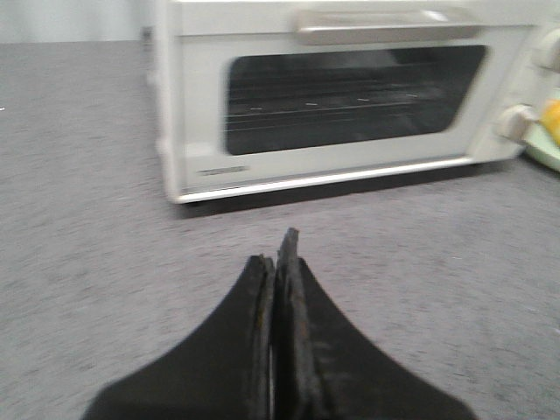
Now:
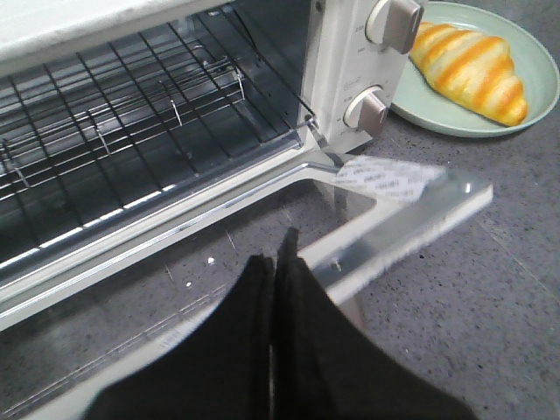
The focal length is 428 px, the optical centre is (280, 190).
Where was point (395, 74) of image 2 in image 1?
[543, 99]
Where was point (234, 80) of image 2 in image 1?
[401, 98]
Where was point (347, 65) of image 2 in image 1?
[514, 74]
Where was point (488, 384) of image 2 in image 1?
out of view
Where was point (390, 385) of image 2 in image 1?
on the gripper
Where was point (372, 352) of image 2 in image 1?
on the gripper
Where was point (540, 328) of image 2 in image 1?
out of view
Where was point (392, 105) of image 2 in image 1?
[525, 143]
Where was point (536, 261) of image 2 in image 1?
out of view
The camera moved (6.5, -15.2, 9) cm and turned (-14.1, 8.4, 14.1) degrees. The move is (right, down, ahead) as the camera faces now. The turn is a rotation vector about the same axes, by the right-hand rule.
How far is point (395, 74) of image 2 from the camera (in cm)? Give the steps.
Match in image 1: (543, 99)
Lens distortion: small
Corrected for the turn = (543, 99) rotated by (14.1, -8.4, -14.1) degrees = (442, -65)
Shift in y = -65 - 74 = -139 px
Pixels from centre = -65 - 190 = -255 px
Depth = (focal length * move down - pixels from centre * move ahead) / shift = (428 * (-15.2) - (-255) * 9) / (-139) = (-6505.6 - (-2295)) / (-139) = -4210.6 / (-139) = 30.3 cm
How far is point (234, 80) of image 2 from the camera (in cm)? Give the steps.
Match in image 1: (401, 98)
Lens distortion: small
Corrected for the turn = (401, 98) rotated by (14.1, -8.4, -14.1) degrees = (303, -38)
Shift in y = -38 - 80 = -118 px
Pixels from centre = -38 - 190 = -228 px
Depth = (focal length * move down - pixels from centre * move ahead) / shift = (428 * (-15.2) - (-228) * 9) / (-118) = (-6505.6 - (-2052)) / (-118) = -4453.6 / (-118) = 37.7 cm
